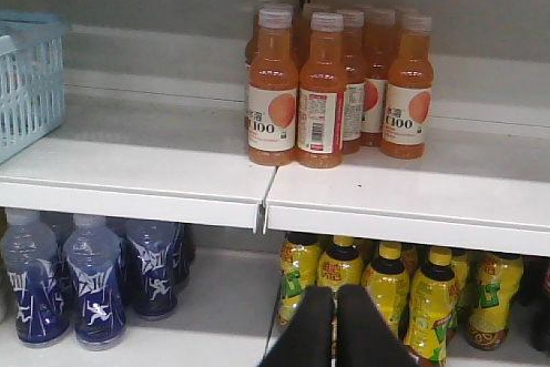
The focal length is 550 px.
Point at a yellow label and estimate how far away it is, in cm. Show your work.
Position in the image: (431, 299)
Opposite edges: (411, 312), (449, 319)
Size in the image = sqrt((449 - 411)**2 + (319 - 312)**2) = 39 px
Actual size ~ 5.3 cm
Depth = focal length * actual size / size in the image = 550 * 5.3 / 39 = 74.7 cm
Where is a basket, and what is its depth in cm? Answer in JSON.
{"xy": [22, 105], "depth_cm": 69.7}
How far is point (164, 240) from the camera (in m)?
0.858
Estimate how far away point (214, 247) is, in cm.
109.2
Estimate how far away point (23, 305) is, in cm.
79.2
